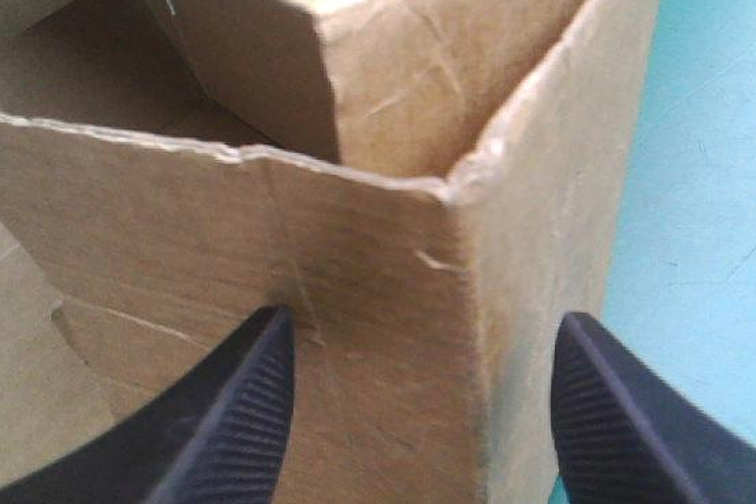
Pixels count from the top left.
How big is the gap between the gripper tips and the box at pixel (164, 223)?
5.3 cm
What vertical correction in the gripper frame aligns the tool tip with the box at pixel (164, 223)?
up: 2.2 cm
